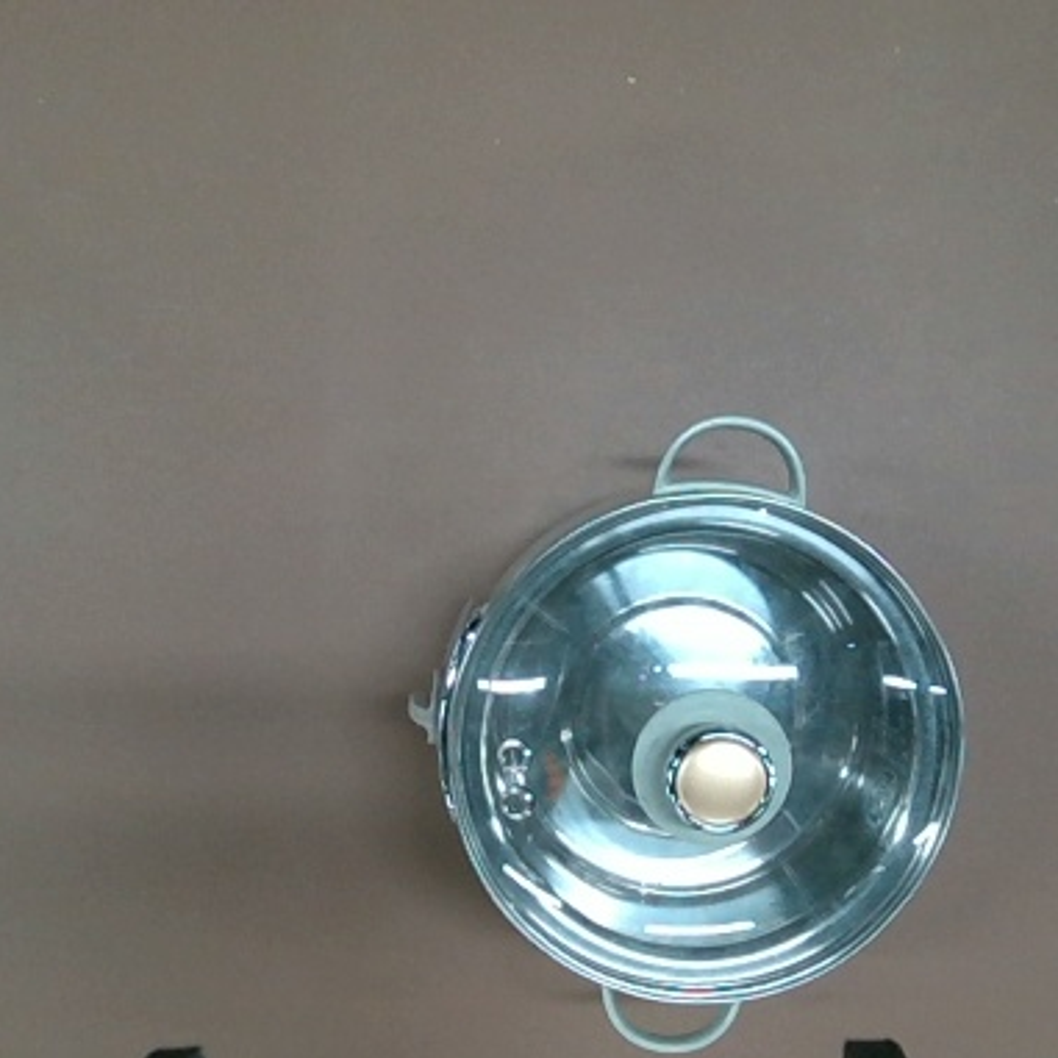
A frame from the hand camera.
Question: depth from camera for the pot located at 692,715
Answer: 0.456 meters

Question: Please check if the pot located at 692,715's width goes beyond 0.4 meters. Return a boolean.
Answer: False

